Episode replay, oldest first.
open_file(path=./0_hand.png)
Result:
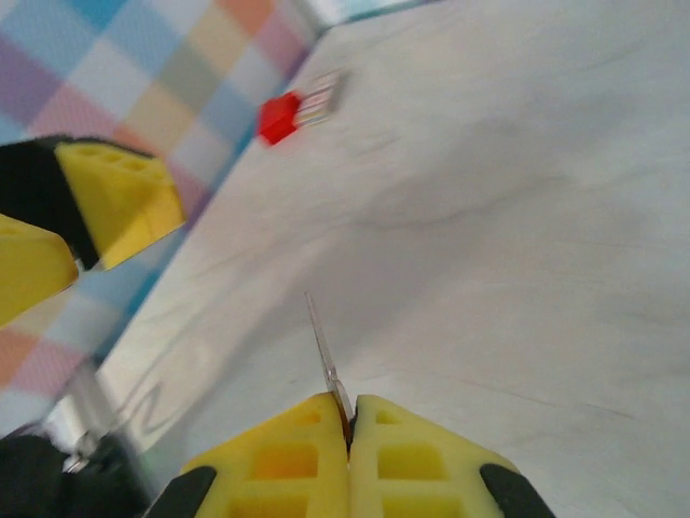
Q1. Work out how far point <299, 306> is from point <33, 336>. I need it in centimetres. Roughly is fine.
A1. 48 cm

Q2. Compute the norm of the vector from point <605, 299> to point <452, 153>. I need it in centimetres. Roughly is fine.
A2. 21 cm

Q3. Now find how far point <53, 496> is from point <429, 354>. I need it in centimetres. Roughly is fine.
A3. 36 cm

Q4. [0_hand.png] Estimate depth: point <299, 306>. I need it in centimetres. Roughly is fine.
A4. 45 cm

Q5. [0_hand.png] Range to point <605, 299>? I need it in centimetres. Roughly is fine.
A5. 28 cm

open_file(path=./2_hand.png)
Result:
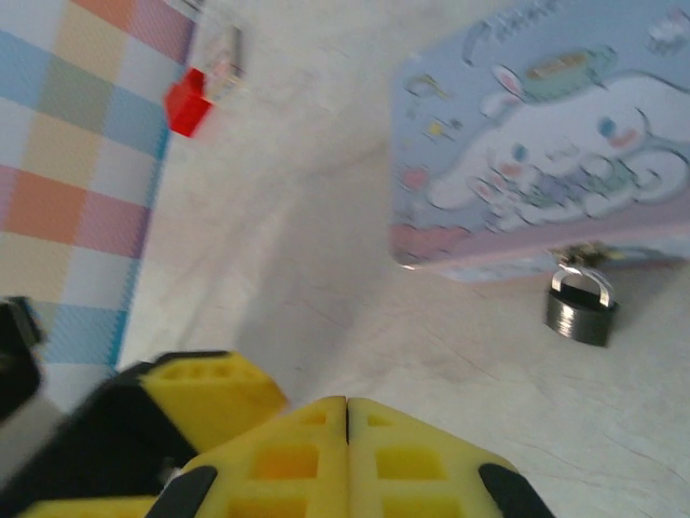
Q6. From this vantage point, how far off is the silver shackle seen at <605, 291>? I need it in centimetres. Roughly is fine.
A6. 19 cm

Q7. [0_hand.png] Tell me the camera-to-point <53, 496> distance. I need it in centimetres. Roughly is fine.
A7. 38 cm

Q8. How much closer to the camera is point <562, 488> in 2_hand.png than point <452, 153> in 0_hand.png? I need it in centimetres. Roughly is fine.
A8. 21 cm

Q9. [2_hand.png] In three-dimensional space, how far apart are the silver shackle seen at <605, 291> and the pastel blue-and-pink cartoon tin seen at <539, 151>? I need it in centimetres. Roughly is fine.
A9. 7 cm

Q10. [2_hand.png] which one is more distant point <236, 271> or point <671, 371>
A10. point <236, 271>

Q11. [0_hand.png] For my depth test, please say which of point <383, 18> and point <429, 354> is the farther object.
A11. point <383, 18>

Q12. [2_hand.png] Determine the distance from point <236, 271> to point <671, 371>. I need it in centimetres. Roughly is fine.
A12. 37 cm

